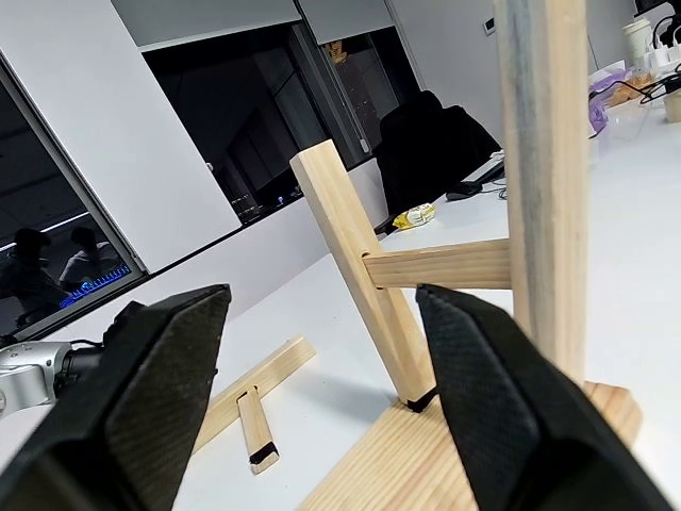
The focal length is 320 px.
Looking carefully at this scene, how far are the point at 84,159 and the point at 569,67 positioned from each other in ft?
5.019

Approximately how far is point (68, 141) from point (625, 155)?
163.0cm

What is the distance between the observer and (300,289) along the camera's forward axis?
2.730 ft

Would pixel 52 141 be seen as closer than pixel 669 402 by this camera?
No

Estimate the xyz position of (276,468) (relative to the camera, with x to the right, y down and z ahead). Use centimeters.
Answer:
(-4.9, 17.6, 29.4)

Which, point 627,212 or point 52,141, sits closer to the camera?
point 627,212

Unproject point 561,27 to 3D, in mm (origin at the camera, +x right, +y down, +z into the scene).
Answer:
(82, -88, 114)

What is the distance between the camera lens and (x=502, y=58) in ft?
0.414

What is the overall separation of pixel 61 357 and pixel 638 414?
473 millimetres

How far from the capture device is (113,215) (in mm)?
1252

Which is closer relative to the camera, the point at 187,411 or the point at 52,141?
the point at 187,411

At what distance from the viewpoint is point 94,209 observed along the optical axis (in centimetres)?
126.7

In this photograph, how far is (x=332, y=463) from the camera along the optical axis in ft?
0.875

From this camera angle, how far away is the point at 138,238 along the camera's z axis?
4.240 ft

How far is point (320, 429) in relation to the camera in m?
0.312

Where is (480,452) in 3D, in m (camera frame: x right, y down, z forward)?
(0.033, 0.039, 0.070)

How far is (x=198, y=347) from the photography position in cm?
8.2

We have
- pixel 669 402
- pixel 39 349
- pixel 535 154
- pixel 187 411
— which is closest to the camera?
pixel 187 411

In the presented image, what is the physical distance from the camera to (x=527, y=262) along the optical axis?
0.488 ft

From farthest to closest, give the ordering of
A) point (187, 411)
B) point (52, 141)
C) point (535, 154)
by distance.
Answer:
1. point (52, 141)
2. point (535, 154)
3. point (187, 411)

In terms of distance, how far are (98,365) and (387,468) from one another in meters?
0.204

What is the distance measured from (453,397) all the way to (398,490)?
153 mm

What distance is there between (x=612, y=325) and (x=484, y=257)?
0.548ft
